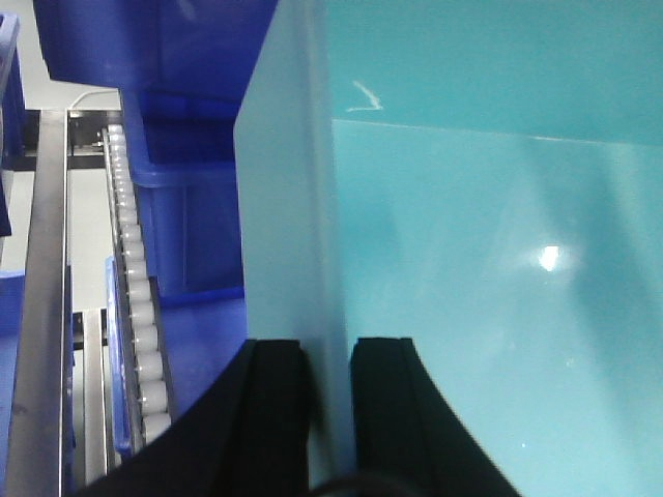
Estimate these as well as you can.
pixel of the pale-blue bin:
<497, 259>
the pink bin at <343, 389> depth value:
Can't see any pink bin
